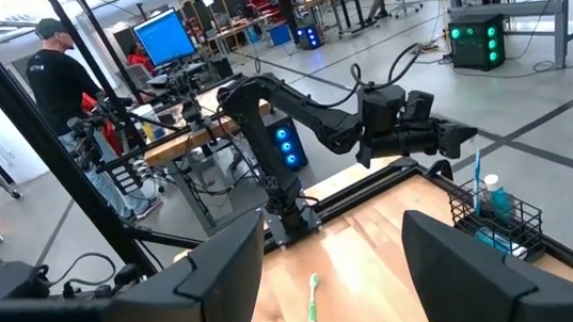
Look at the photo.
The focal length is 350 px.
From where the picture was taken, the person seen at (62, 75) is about 2.48 m away.
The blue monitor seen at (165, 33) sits 3.19 m from the camera.
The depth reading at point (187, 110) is 1.96 m.
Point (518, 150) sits 2.18 m from the camera.
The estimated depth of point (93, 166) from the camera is 2.03 m.
